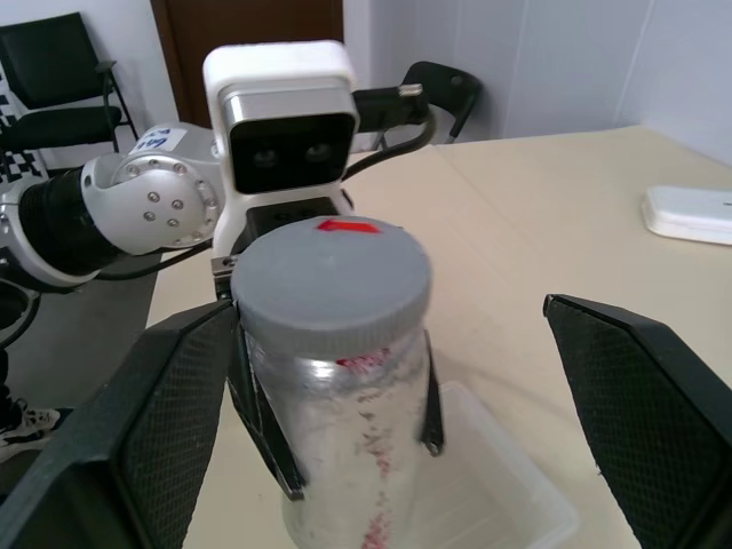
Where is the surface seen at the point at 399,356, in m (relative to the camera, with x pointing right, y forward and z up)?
(0.010, 0.107, -0.021)

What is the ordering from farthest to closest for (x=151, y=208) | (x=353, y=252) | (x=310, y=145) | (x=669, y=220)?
1. (x=669, y=220)
2. (x=151, y=208)
3. (x=310, y=145)
4. (x=353, y=252)

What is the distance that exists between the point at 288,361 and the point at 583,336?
0.062 metres

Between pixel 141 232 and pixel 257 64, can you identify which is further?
pixel 141 232

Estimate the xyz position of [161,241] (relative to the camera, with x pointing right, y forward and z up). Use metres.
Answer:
(-0.109, 0.252, 0.015)

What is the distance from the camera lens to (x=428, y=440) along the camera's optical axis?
14.1 cm

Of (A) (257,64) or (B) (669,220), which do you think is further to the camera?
(B) (669,220)

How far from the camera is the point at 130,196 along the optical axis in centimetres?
23.2

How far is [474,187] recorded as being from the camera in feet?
1.992

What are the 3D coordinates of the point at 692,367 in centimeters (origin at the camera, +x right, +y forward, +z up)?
(5.0, 6.6, -1.5)

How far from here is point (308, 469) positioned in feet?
0.403

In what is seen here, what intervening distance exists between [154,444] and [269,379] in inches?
1.97

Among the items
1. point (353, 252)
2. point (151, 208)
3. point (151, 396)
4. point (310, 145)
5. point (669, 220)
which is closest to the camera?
point (151, 396)

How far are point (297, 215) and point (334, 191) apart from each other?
0.020 meters

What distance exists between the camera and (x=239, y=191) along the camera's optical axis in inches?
6.53

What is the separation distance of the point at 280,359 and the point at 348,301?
0.070 ft

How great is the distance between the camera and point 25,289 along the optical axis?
27.2 centimetres

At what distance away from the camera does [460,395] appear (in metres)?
0.322

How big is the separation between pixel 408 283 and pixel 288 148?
0.075m

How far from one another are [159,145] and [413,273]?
0.187 m

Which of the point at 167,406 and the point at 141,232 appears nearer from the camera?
the point at 167,406

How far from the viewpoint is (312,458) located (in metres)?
0.119

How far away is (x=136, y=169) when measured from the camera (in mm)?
229
